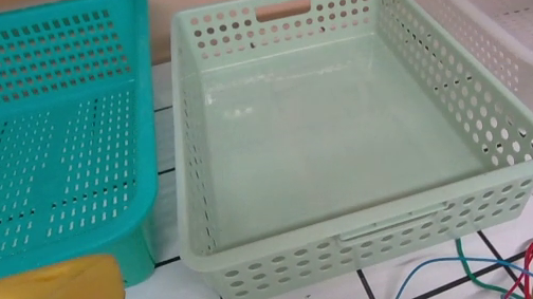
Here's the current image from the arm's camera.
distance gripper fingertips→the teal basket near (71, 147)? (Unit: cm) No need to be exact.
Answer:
Roughly 43 cm.
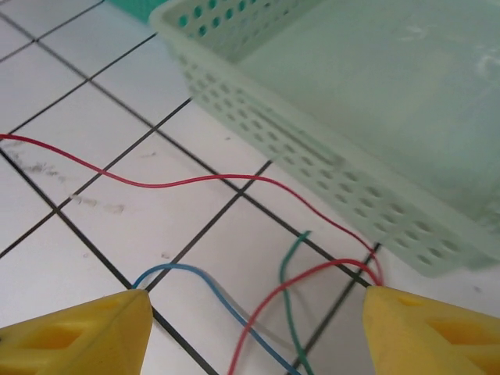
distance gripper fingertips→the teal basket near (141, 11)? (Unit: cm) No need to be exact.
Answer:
Roughly 32 cm.
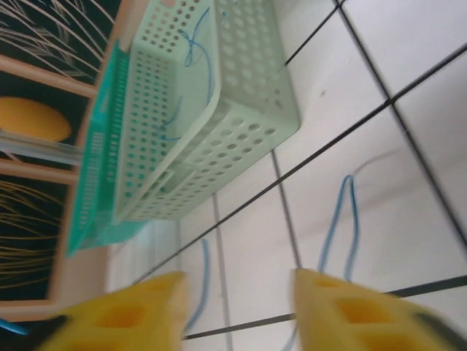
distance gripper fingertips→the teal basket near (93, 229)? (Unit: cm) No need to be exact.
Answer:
Roughly 39 cm.
